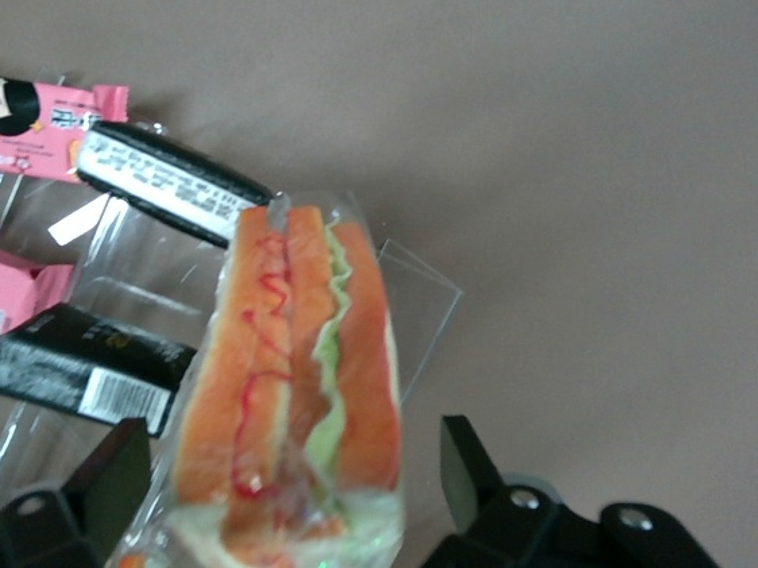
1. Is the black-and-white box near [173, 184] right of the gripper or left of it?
left
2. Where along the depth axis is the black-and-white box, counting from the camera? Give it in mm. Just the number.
202
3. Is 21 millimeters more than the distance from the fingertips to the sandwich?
No
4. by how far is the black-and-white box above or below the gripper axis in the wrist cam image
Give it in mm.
up by 70
